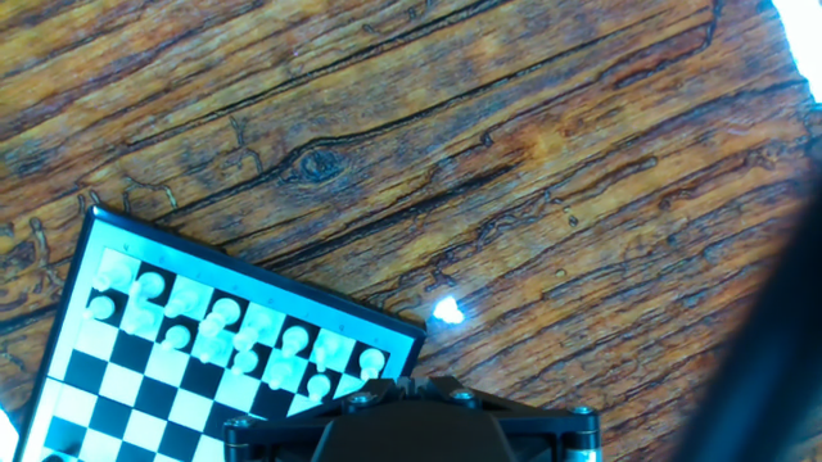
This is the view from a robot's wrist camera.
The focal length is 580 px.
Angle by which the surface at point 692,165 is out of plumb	90 deg
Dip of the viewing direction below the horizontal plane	81 deg
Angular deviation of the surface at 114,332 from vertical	88 deg
